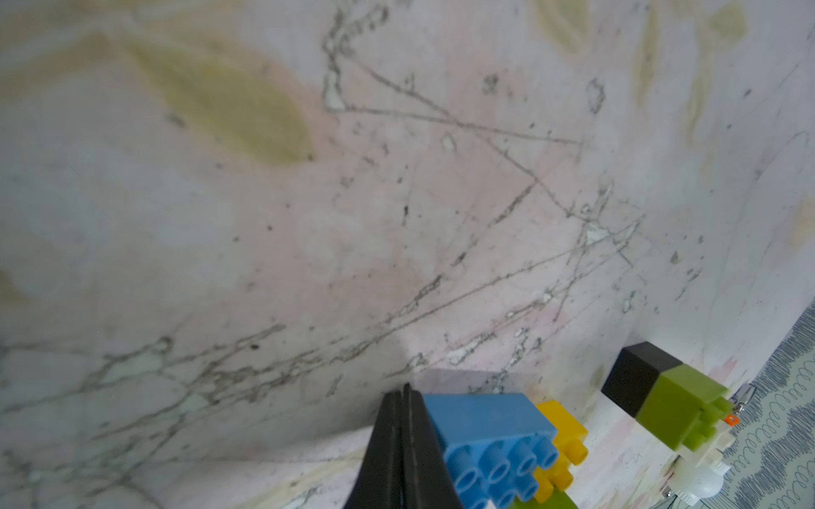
Question: Is the small yellow square plastic brick at x=556, y=478 located on the left relative to the gripper in this image? True or false?
Answer: false

Question: Is the blue brick at x=496, y=433 located on the left relative to the gripper in this image? True or false?
Answer: false

Question: Is the green brick at x=683, y=407 located on the left relative to the gripper in this image? True or false?
Answer: false

Question: If the gripper moves 2 cm in the direction it points, is it still short of the small yellow square plastic brick at x=556, y=478, or not? True or false?
Answer: false

Question: Identify whether the end effector should move up or down in the wrist image to point at the small yellow square plastic brick at x=556, y=478.
Answer: down

Question: How much more must the gripper move forward for its fingers to be level with the green brick at x=683, y=407?
Answer: ~3 cm

